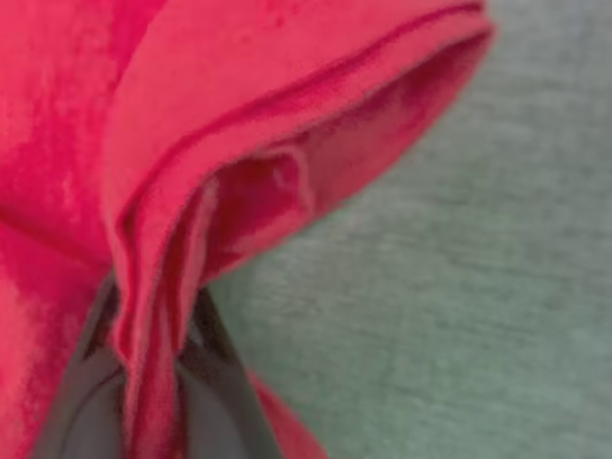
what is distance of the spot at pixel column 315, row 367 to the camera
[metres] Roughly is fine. The spot at pixel column 315, row 367 sits about 0.11m away.
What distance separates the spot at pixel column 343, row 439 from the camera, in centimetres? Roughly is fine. I'd estimate 11cm.
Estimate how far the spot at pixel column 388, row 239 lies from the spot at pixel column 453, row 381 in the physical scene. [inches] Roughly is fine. That's roughly 1in.
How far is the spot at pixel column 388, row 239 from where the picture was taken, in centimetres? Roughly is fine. It's 10cm away.
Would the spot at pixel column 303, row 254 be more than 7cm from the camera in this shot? Yes.
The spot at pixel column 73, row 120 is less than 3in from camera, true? No.
